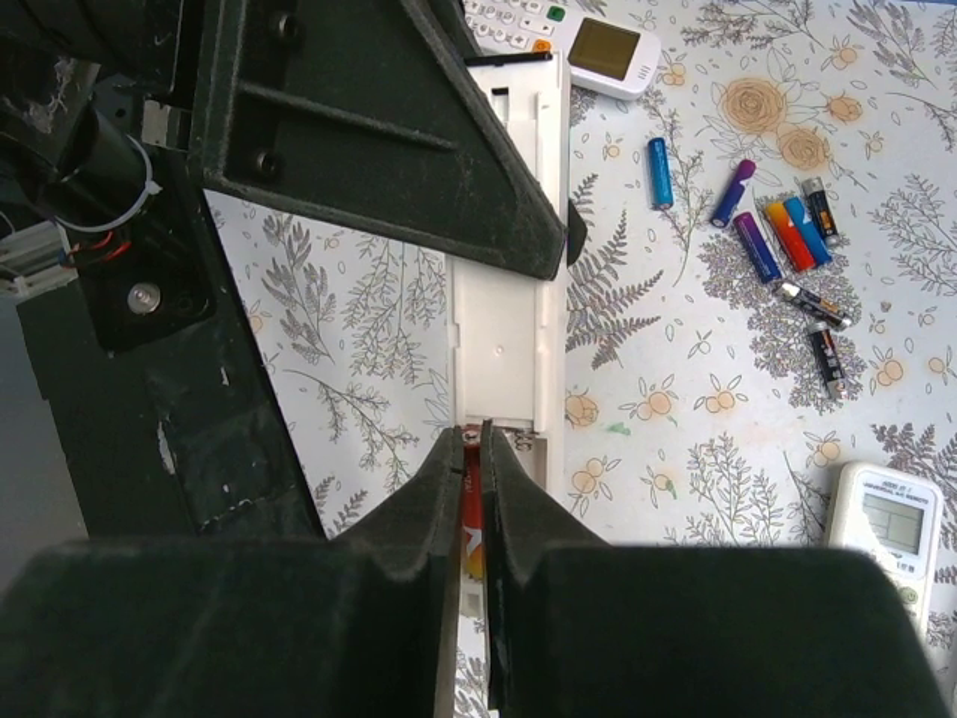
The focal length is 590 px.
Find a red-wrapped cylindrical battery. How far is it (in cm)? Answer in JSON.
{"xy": [788, 238], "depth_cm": 33.4}
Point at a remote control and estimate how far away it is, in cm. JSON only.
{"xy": [613, 59], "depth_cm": 34.8}
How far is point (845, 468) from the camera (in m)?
0.296
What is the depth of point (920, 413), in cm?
31.9
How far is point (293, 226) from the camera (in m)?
0.355
